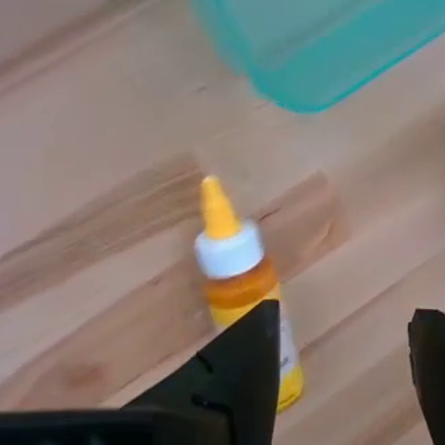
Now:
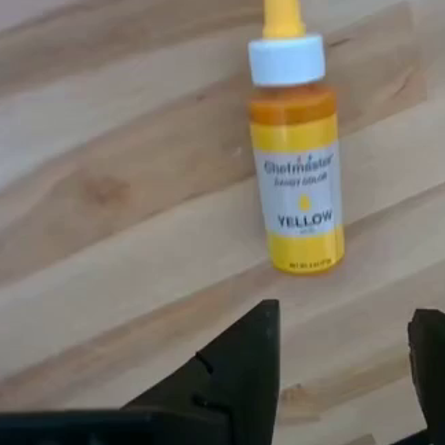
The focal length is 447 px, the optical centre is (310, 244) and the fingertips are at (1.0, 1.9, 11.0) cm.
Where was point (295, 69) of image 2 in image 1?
[239, 262]
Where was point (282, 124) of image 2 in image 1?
[236, 306]
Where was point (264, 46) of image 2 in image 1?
[209, 249]
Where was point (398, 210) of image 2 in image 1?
[343, 325]
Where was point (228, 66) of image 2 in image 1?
[176, 254]
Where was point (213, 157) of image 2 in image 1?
[175, 323]
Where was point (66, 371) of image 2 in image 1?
out of view
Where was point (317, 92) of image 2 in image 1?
[260, 272]
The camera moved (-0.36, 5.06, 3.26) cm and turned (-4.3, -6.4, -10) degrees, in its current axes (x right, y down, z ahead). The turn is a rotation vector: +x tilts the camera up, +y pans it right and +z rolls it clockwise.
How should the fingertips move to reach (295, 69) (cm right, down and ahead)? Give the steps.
Match in image 1: (239, 262)
Lens distortion: small
With the camera's turn undone = (239, 262) rotated by (4.3, 6.4, 10) degrees = (290, 220)
Shift in y = 220 - 69 = 151 px
Pixels from centre = 220 - 244 = -24 px
Depth = (focal length * move down - pixels from centre * move ahead) / shift = (447 * 5.06 - (-24) * 3.26) / 151 = (2261.82 - (-78.24)) / 151 = 2340.06 / 151 = 15.5 cm
Right of the camera = (x - centre x) * depth / focal length = (295 - 310) * 15.5 / 447 = -0.5 cm
Down from the camera = (y - centre y) * depth / focal length = (69 - 244) * 15.5 / 447 = -6.1 cm
From the fingertips = (right, down, depth) - fingertips = (-0.5, -6.1, 15.5) - (1.0, 1.9, 11.0) = (-1.5, -8.0, 4.5) cm
Is that point where the fingertips would close? no
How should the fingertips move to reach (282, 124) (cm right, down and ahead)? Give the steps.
Match in image 1: (236, 306)
Lens distortion: small
With the camera's turn undone = (236, 306) rotated by (4.3, 6.4, 10) degrees = (280, 262)
Shift in y = 262 - 124 = 138 px
Pixels from centre = 262 - 244 = 18 px
Depth = (focal length * move down - pixels from centre * move ahead) / shift = (447 * 5.06 - 18 * 3.26) / 138 = (2261.82 - 58.68) / 138 = 2203.14 / 138 = 16.0 cm
Right of the camera = (x - centre x) * depth / focal length = (282 - 310) * 16.0 / 447 = -1.0 cm
Down from the camera = (y - centre y) * depth / focal length = (124 - 244) * 16.0 / 447 = -4.3 cm
From the fingertips = (right, down, depth) - fingertips = (-1.0, -4.3, 16.0) - (1.0, 1.9, 11.0) = (-2.0, -6.2, 5.0) cm
Is that point where the fingertips would close? no
